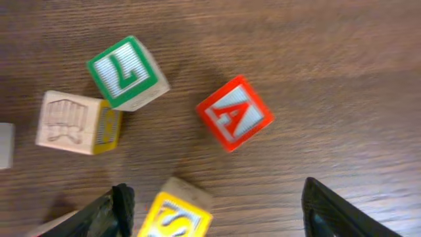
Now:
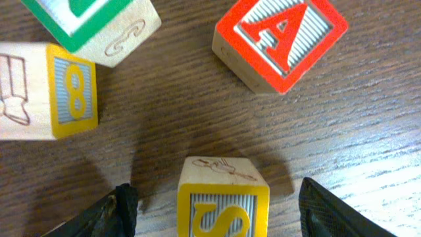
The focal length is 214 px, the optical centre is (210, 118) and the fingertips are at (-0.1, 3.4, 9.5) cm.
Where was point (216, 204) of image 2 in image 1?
[176, 212]
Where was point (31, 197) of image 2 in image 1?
[59, 188]
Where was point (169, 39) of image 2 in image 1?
[173, 99]
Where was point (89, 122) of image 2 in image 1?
[111, 145]
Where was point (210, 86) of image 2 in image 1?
[194, 134]
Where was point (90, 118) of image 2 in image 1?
[112, 142]
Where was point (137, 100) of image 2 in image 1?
[144, 135]
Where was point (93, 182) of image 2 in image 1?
[102, 185]
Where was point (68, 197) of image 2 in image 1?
[83, 193]
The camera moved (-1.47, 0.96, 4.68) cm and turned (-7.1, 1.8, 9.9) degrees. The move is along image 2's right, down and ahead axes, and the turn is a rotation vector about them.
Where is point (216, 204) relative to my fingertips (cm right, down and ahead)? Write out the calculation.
Same point in image 1: (176, 212)
Lens distortion: small
Without the rotation = (176, 212) rotated by (7.1, -1.8, -9.9) degrees = (185, 187)
Shift in x = 185 - 216 = -31 px
Pixels from centre = 185 - 210 = -25 px
Depth = (focal length * move right - pixels from centre * move ahead) / shift = (214 * (-1.47) - (-25) * 4.68) / (-31) = (-314.58 - (-117)) / (-31) = -197.58 / (-31) = 6.4 cm
Right of the camera = (x - centre x) * depth / focal length = (216 - 210) * 6.4 / 214 = 0.2 cm
Down from the camera = (y - centre y) * depth / focal length = (204 - 118) * 6.4 / 214 = 2.6 cm
From the fingertips = (right, down, depth) - fingertips = (0.2, 2.6, 6.4) - (-0.1, 3.4, 9.5) = (0.3, -0.8, -3.1) cm
Would closing now pinch that exact spot? no
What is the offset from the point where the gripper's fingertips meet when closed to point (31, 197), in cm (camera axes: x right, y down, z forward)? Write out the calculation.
Same point in image 1: (59, 188)
Lens distortion: small
Without the rotation = (59, 188) rotated by (7.1, -1.8, -9.9) degrees = (67, 186)
Shift in x = 67 - 31 = 36 px
Pixels from centre = 67 - 210 = -143 px
Depth = (focal length * move right - pixels from centre * move ahead) / shift = (214 * (-1.47) - (-143) * 4.68) / 36 = (-314.58 - (-669.24)) / 36 = 354.66 / 36 = 9.9 cm
Right of the camera = (x - centre x) * depth / focal length = (31 - 210) * 9.9 / 214 = -8.3 cm
Down from the camera = (y - centre y) * depth / focal length = (197 - 118) * 9.9 / 214 = 3.7 cm
From the fingertips = (right, down, depth) - fingertips = (-8.3, 3.7, 9.9) - (-0.1, 3.4, 9.5) = (-8.2, 0.3, 0.4) cm
Would closing now pinch that exact spot? no
